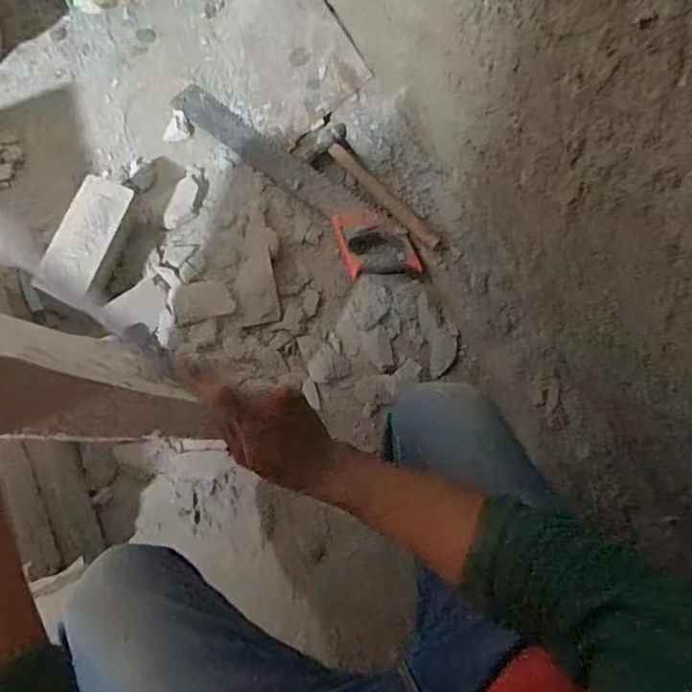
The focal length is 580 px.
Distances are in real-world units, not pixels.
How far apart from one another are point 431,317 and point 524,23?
469 millimetres

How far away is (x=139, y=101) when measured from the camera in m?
1.075

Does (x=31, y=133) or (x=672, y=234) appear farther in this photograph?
(x=31, y=133)

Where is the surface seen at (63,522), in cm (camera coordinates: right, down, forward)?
(-39.3, 24.6, 80.9)

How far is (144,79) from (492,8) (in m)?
0.723

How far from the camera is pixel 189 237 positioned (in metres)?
0.992

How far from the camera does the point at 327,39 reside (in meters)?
1.024

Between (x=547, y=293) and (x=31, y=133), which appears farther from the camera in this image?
(x=31, y=133)

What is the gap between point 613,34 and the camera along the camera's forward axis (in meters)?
0.493

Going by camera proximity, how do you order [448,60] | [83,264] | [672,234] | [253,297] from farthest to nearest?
[253,297], [83,264], [448,60], [672,234]

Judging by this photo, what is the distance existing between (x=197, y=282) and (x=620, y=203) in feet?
2.131

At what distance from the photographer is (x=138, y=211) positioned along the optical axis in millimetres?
1003

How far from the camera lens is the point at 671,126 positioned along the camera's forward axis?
483mm

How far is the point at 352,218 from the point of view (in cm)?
99.1

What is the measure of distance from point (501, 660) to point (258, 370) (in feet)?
1.831

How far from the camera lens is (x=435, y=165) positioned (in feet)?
3.057

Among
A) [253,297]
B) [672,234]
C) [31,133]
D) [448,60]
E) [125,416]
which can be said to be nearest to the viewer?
[672,234]

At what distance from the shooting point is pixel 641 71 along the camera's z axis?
482mm

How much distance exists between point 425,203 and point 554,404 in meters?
0.387

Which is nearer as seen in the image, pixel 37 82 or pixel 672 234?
pixel 672 234

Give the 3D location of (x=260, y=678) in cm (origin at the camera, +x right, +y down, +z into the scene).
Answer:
(-8.0, 30.9, 54.1)

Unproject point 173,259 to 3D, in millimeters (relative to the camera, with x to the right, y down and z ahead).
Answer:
(-288, -145, 975)

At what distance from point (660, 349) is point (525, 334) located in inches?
9.95
